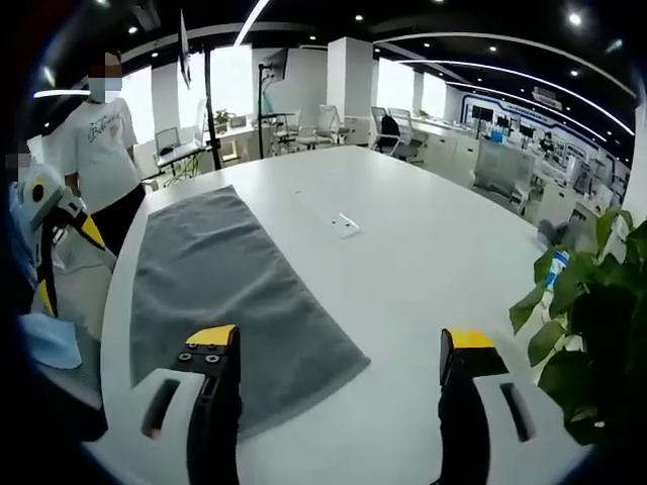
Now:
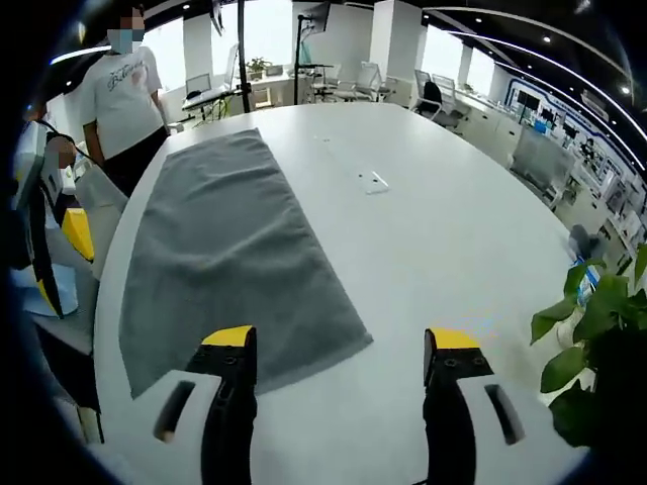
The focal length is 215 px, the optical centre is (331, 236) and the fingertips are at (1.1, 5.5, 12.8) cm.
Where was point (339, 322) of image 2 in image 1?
[337, 352]
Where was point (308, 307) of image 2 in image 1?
[307, 343]
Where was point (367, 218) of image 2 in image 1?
[345, 260]
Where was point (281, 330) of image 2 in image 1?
[287, 366]
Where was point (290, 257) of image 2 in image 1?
[284, 303]
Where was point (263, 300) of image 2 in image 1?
[265, 343]
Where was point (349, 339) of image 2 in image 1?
[348, 363]
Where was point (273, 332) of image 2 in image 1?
[280, 369]
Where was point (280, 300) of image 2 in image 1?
[281, 341]
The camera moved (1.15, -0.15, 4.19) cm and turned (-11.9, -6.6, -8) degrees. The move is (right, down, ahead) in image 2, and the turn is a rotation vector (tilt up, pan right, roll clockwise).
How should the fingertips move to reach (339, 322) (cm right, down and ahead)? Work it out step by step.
Match in image 1: (337, 352)
Lens distortion: too large to triangulate
Depth ≈ 22.5 cm
Right of the camera ≈ 0.8 cm
Down from the camera ≈ 9.7 cm
From the fingertips = (right, down, depth) − fingertips = (0.8, 9.7, 22.5) − (1.1, 5.5, 12.8) = (-0.3, 4.2, 9.7) cm
Would the fingertips close on that exact spot? no
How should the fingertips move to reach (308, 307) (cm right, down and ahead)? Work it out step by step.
Match in image 1: (307, 343)
Lens distortion: too large to triangulate
Depth ≈ 23.6 cm
Right of the camera ≈ -2.6 cm
Down from the camera ≈ 8.3 cm
From the fingertips = (right, down, depth) − fingertips = (-2.6, 8.3, 23.6) − (1.1, 5.5, 12.8) = (-3.7, 2.8, 10.8) cm
Would the fingertips close on that exact spot? no
